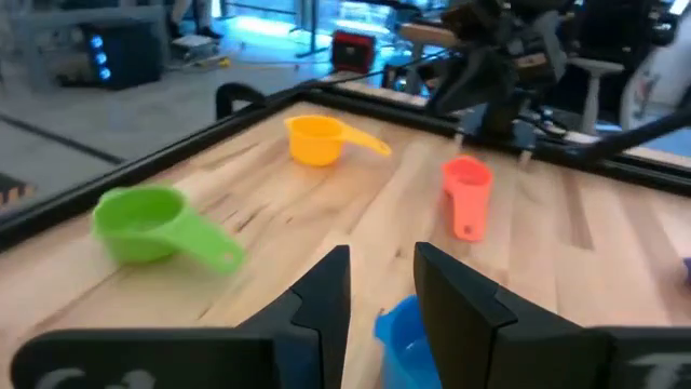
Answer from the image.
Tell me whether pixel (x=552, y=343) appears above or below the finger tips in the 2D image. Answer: Below
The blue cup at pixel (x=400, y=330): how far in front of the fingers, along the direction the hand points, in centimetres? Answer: Around 9.9 centimetres
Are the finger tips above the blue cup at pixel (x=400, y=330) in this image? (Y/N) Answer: Y
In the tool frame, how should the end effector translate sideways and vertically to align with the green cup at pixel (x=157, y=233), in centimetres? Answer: 16.4 centimetres left / 6.6 centimetres down
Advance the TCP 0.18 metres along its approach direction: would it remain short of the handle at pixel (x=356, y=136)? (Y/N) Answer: Y
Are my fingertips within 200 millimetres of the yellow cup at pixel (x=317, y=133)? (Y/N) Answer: N
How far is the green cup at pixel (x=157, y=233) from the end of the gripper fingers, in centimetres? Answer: Around 23.5 centimetres
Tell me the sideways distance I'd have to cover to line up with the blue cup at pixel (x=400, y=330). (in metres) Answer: 0.025 metres right
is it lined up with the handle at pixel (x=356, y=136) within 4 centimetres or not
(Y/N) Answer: Y
